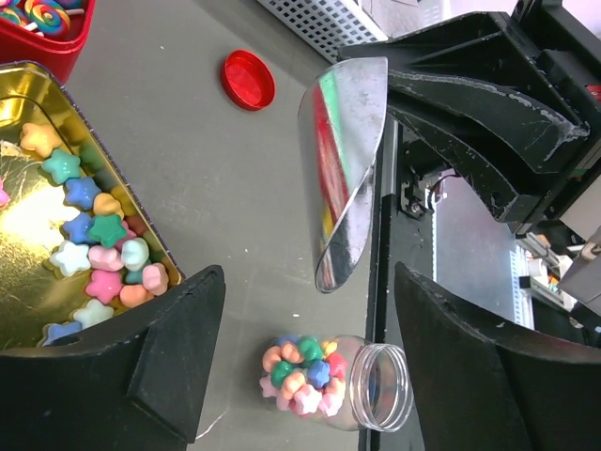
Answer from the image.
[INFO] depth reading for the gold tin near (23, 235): 23.5 cm
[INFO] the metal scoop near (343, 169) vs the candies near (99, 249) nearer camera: the metal scoop
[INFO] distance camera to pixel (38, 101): 24.0 cm
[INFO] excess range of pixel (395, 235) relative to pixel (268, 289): 17.4 cm
